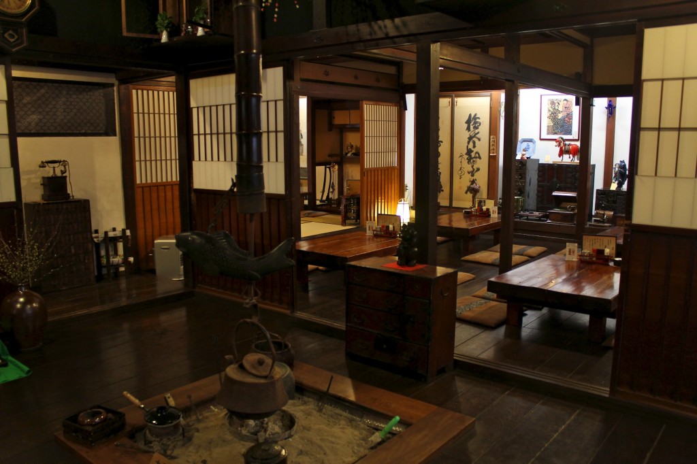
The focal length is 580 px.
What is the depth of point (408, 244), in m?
4.211
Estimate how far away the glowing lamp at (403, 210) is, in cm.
821.1
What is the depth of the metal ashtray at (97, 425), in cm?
310.5
